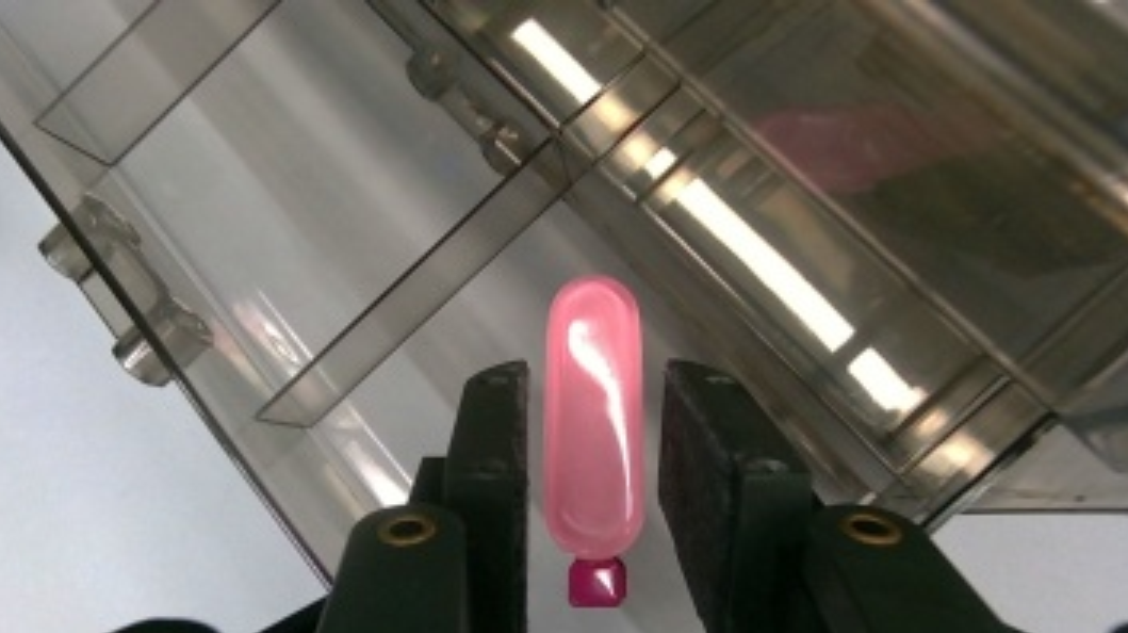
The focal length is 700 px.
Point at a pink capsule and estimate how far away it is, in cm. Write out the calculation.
Pixel: (592, 420)
Edges: (594, 279), (594, 605)
Size in the image = 605 - 279 = 326 px
Actual size ≈ 4.2 cm
Distance from the camera = focal length × actual size / size in the image = 700 × 4.2 / 326 = 9.0 cm
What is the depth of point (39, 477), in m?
0.164
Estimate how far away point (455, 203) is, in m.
0.163
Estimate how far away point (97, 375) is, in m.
0.167
